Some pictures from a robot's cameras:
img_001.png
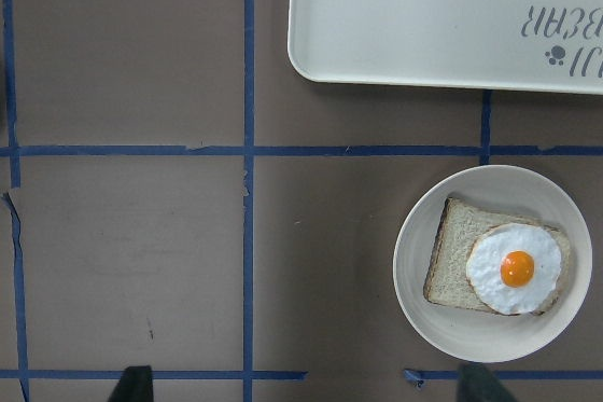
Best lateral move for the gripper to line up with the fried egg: right.
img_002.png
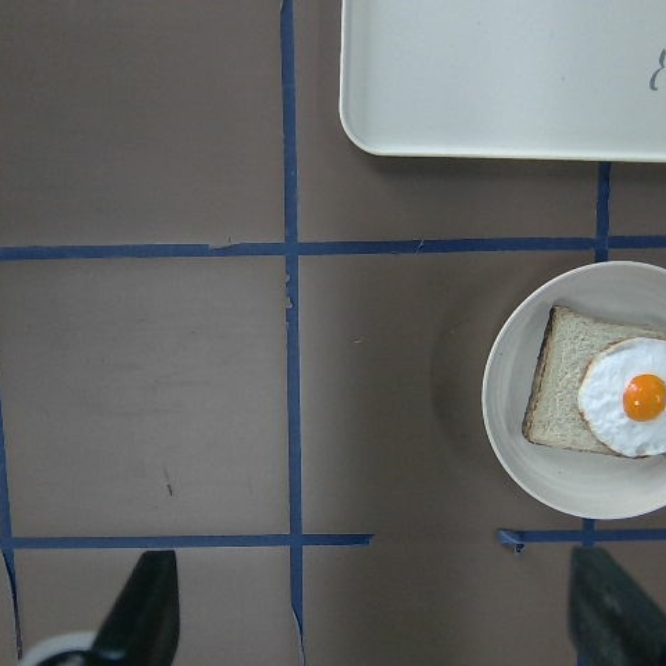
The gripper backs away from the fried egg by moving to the left.
